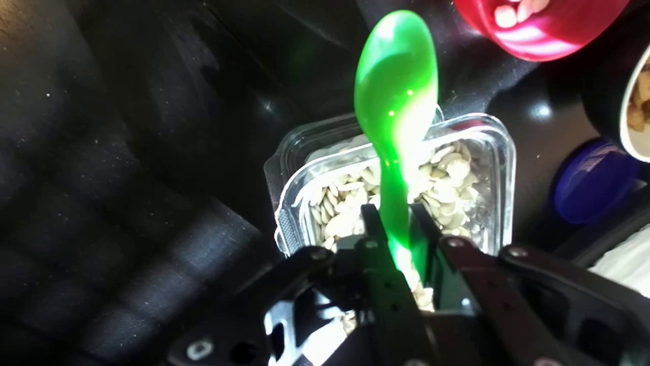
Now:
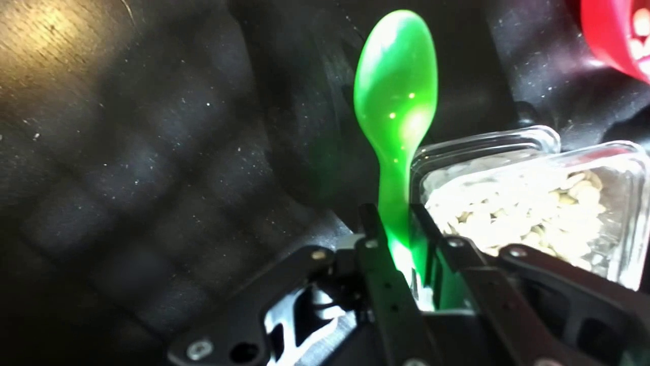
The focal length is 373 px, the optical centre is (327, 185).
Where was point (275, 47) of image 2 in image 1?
[114, 28]
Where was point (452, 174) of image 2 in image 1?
[331, 152]
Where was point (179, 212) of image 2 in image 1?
[40, 211]
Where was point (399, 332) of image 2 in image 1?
on the gripper
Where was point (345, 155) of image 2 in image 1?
[218, 140]
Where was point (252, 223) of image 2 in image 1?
[129, 217]
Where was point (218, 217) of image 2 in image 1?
[88, 214]
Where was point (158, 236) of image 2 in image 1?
[23, 238]
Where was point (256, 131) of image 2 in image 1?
[112, 120]
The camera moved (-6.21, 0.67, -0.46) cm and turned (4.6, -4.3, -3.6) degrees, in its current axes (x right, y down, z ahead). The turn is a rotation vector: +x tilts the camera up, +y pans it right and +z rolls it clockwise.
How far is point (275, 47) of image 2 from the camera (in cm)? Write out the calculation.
Match in image 1: (114, 28)
Lens distortion: small
With the camera's turn undone = (114, 28) rotated by (-4.6, 4.3, 3.6) degrees = (164, 56)
Shift in x = 164 - 275 = -111 px
Pixels from centre = 164 - 327 = -163 px
Depth = (focal length * move right - pixels from centre * move ahead) / shift = (373 * (-6.21) - (-163) * (-0.46)) / (-111) = (-2316.33 - 74.98) / (-111) = -2391.31 / (-111) = 21.5 cm
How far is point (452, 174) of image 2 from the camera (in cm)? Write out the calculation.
Match in image 1: (331, 152)
Lens distortion: small
With the camera's turn undone = (331, 152) rotated by (-4.6, 4.3, 3.6) degrees = (360, 183)
Shift in x = 360 - 452 = -92 px
Pixels from centre = 360 - 327 = 33 px
Depth = (focal length * move right - pixels from centre * move ahead) / shift = (373 * (-6.21) - 33 * (-0.46)) / (-92) = (-2316.33 - (-15.18)) / (-92) = -2301.15 / (-92) = 25.0 cm
